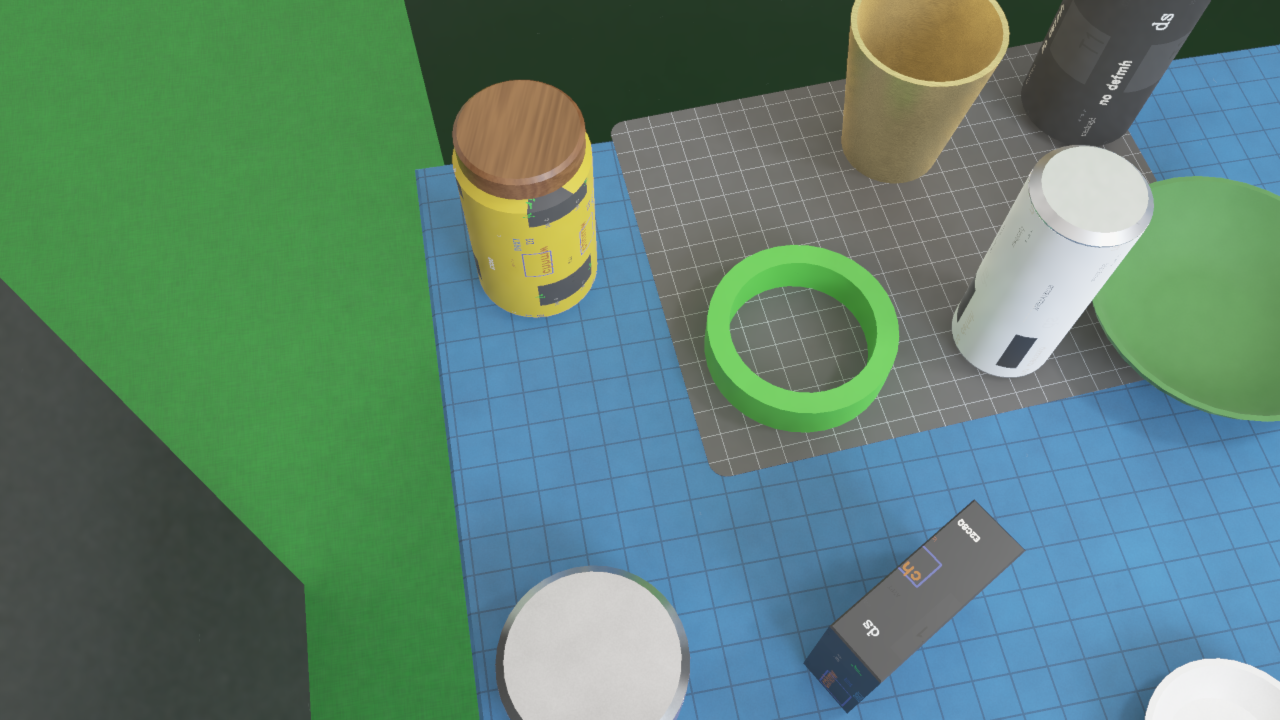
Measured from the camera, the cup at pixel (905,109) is 55.9 centimetres away.
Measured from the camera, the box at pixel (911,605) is 44.3 centimetres away.
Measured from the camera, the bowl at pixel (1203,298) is 59.1 centimetres away.
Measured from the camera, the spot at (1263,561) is 53.0 centimetres away.
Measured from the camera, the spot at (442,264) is 60.2 centimetres away.
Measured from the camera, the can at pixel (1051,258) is 47.3 centimetres away.
